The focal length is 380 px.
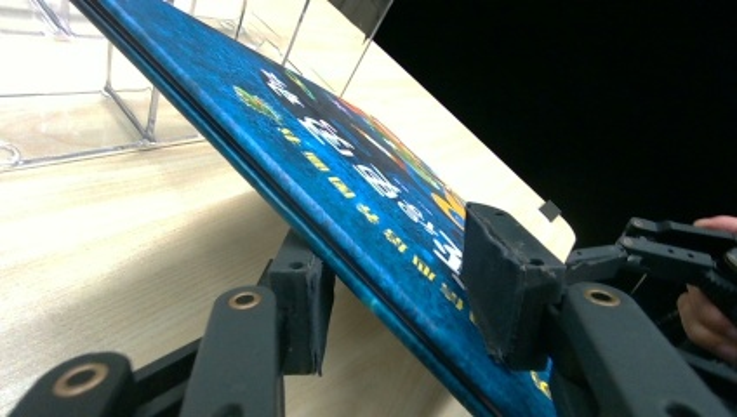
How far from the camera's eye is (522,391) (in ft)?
0.260

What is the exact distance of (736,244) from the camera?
228mm

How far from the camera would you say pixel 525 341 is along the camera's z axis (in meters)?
0.076

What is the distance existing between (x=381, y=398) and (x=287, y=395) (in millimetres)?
48

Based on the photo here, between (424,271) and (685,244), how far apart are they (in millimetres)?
235

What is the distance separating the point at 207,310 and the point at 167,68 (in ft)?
0.393

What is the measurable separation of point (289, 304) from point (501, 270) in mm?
44

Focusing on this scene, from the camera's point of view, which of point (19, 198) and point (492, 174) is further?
point (492, 174)

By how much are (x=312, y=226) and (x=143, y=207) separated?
0.488 feet

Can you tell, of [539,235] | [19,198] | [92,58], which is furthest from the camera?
[539,235]

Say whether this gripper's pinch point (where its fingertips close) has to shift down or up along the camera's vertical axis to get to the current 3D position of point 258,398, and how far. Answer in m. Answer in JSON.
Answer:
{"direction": "down", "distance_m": 0.018}

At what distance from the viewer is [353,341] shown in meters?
0.200

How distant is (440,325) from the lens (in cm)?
7.7

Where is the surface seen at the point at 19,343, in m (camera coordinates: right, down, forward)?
(-0.122, 0.047, 0.132)

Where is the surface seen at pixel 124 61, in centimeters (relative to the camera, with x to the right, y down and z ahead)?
(-16.2, -9.7, 24.7)

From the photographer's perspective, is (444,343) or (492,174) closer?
(444,343)

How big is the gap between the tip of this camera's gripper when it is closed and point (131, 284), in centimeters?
12.6

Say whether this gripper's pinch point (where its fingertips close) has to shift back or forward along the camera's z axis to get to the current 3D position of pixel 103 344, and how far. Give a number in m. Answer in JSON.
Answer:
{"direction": "forward", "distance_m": 0.030}

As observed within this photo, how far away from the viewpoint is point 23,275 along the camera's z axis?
14.5cm

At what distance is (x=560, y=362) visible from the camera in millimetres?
69

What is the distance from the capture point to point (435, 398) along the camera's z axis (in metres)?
0.201

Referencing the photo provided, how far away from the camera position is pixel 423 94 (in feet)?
1.661

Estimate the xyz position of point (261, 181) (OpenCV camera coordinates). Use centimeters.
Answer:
(-2.3, -0.6, 8.2)

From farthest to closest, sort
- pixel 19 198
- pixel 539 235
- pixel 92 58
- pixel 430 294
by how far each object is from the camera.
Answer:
1. pixel 539 235
2. pixel 92 58
3. pixel 19 198
4. pixel 430 294

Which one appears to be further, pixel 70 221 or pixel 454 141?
pixel 454 141

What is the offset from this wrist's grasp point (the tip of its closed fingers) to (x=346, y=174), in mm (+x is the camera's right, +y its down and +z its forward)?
(-17, -18, 7)

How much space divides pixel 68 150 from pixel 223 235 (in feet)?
0.279
